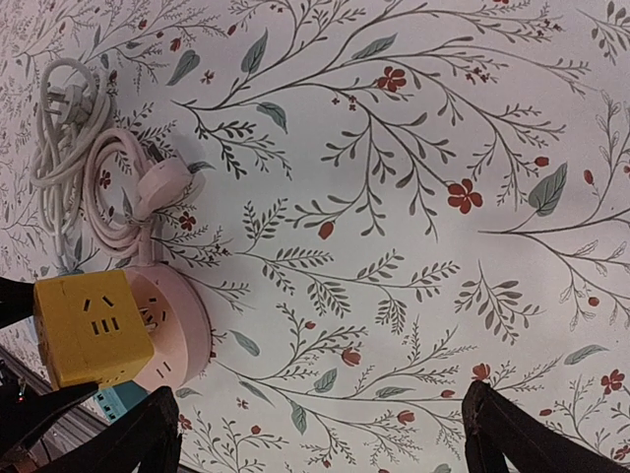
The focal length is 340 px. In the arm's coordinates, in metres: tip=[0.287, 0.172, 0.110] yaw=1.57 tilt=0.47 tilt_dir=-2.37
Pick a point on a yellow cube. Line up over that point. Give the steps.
Yellow cube: at (93, 335)
Going straight down, the gripper lands at: (377, 307)
Error right in the picture ≈ -0.130 m
Error up in the picture ≈ -0.003 m
Picture right, in the arm's axes = (cos(yaw), sin(yaw)) = (cos(1.57), sin(1.57)) = (0.001, 1.000)
Picture up, in the arm's axes = (-sin(yaw), cos(yaw)) = (-1.000, 0.001)
Move = error right * picture right + error up * picture up = -0.130 * (0.001, 1.000) + (-0.003) * (-1.000, 0.001) = (0.003, -0.130) m
New position = tip + move = (0.287, 0.172) + (0.003, -0.130) = (0.290, 0.042) m
Distance to move = sqrt(0.003^2 + (-0.130)^2) = 0.130 m
Already lined up (within 0.02 m)? 0.130 >= 0.02, so no
